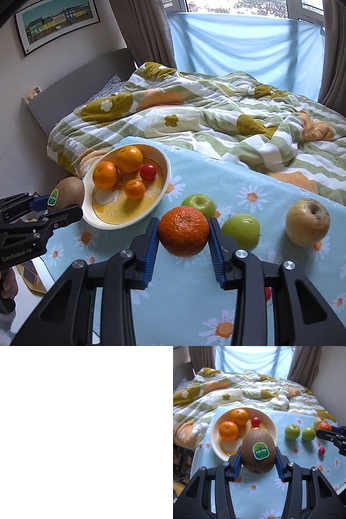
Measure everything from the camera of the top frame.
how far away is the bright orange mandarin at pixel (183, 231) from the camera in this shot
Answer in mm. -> 100 mm
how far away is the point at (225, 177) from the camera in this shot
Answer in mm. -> 291 mm
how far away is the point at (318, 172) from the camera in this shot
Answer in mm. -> 412 mm
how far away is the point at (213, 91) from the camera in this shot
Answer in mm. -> 805 mm
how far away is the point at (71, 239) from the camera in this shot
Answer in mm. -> 270 mm
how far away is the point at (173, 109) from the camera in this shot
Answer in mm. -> 756 mm
